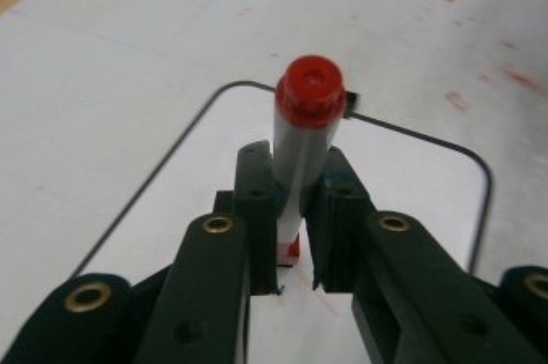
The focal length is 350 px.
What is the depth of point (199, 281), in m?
0.061
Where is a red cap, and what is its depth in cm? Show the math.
Location: (309, 90)
Opposite edges: (310, 56), (310, 127)
Span in the image = 127 - 56 = 71 px
Real span ≈ 1.4 cm
Depth = focal length × real span / span in the image = 350 × 1.4 / 71 = 6.9 cm
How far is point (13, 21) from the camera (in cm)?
27.7
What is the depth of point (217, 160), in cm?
19.1
